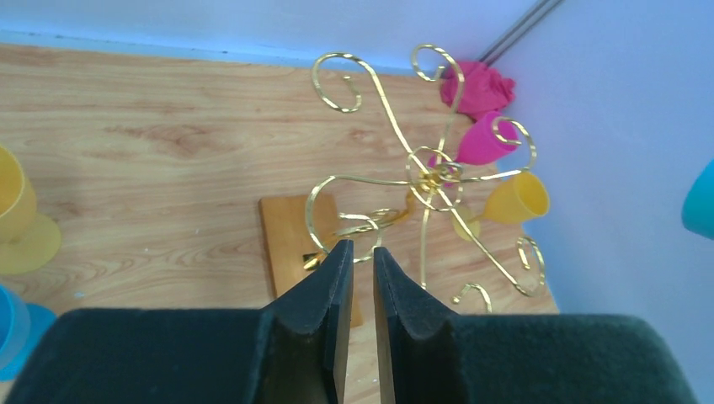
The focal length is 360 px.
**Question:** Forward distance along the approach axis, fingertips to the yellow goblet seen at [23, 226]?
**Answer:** 103 mm

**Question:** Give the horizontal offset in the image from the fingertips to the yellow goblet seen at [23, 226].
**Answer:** Left by 303 mm

